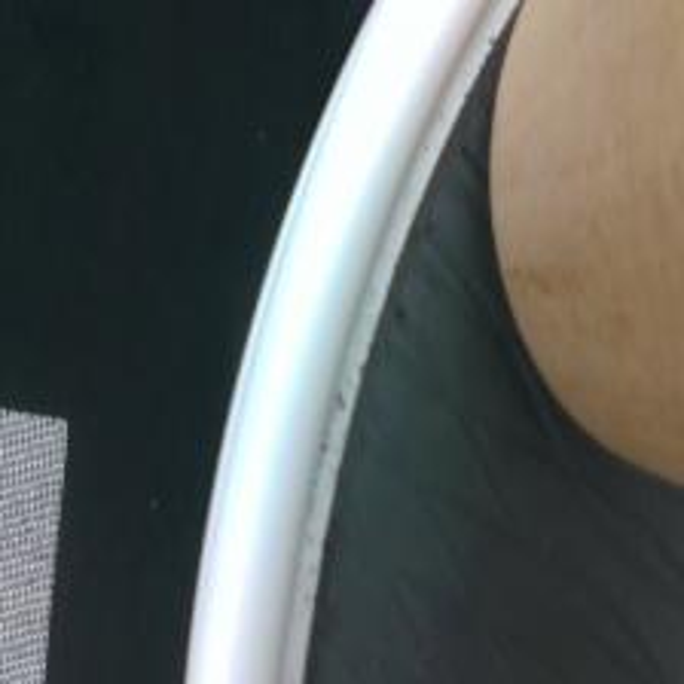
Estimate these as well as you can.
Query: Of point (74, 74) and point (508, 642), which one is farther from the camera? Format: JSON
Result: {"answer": "point (74, 74)"}
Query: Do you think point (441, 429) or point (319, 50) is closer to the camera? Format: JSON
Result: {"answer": "point (441, 429)"}
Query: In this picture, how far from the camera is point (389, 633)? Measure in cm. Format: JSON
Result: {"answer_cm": 11.5}
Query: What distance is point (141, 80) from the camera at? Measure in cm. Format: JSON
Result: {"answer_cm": 29.5}
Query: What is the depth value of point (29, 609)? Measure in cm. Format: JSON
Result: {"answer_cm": 28.4}
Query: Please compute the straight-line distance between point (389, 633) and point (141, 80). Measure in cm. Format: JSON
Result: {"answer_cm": 22.3}
